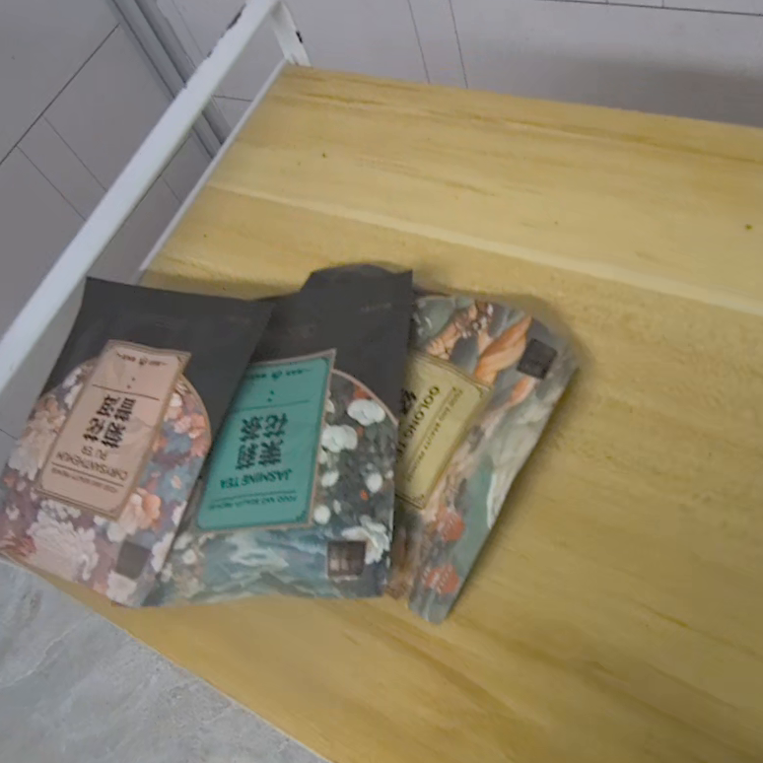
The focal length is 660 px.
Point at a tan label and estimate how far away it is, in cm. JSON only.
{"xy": [106, 439], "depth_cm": 19.6}
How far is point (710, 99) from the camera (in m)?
0.456
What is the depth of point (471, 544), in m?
0.159
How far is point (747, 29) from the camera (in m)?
0.408
